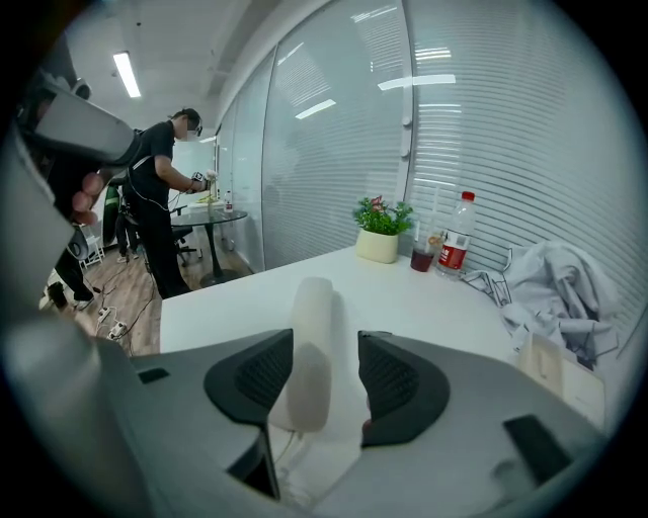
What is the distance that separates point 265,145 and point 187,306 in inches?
50.41

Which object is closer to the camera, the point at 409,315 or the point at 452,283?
the point at 409,315

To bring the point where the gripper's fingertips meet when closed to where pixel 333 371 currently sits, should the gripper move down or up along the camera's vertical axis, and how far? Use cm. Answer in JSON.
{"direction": "down", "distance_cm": 6.8}

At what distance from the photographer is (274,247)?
1.182 meters

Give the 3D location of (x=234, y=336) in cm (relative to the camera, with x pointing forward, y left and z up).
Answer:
(16.1, 11.2, -10.0)

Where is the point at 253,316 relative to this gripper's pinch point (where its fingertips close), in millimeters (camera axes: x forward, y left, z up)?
(91, 93, -33)

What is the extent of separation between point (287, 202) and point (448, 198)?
0.853 metres

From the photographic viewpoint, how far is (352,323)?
20.2cm

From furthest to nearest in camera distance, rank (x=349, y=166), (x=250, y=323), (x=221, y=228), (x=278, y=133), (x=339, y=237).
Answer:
(x=221, y=228) → (x=278, y=133) → (x=339, y=237) → (x=349, y=166) → (x=250, y=323)

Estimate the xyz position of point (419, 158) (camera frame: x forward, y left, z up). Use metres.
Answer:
(0.385, -0.302, 0.309)

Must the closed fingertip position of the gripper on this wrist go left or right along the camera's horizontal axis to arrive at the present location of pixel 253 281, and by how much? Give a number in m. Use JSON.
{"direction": "left", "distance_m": 0.126}

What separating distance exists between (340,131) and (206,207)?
6.669ft

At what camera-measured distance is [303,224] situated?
86.4 cm

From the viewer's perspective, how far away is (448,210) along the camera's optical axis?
1.215 feet

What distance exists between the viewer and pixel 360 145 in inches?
19.95

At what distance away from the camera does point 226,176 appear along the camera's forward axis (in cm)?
202.2

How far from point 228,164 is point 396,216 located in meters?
2.561

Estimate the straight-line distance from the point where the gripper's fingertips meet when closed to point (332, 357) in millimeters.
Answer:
79

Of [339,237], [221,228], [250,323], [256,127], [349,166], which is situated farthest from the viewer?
[221,228]

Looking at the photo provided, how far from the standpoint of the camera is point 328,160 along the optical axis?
0.635 m

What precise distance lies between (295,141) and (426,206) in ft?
2.619

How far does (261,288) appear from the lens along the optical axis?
0.840 ft

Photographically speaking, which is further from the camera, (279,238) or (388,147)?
(279,238)

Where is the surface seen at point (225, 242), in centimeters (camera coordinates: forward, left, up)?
(262.9, 190.0, 26.8)

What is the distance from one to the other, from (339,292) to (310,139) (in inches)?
31.40

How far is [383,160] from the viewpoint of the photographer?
466mm

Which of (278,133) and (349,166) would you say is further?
(278,133)
